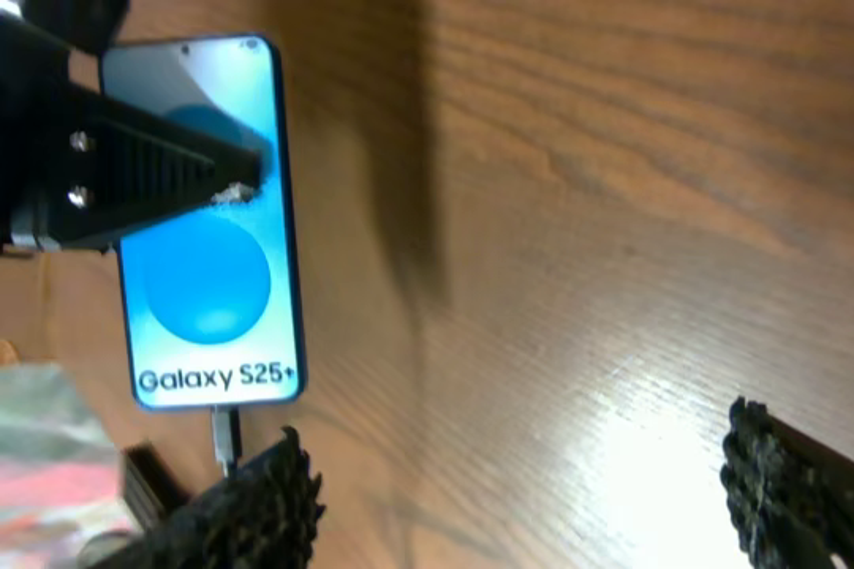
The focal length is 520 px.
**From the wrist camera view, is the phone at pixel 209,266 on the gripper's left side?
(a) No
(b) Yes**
b

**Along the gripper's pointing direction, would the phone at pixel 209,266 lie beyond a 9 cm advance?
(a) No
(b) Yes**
b

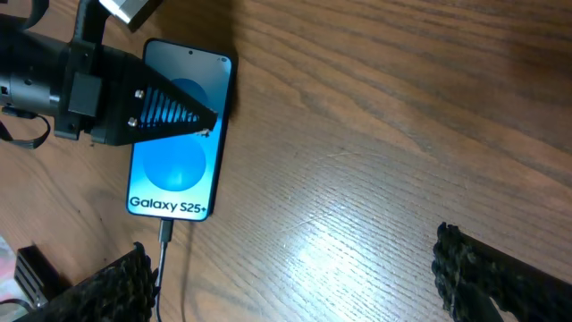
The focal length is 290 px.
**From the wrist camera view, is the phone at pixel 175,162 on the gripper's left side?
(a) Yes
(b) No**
a

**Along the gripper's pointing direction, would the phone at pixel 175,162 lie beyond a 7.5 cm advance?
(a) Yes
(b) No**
a

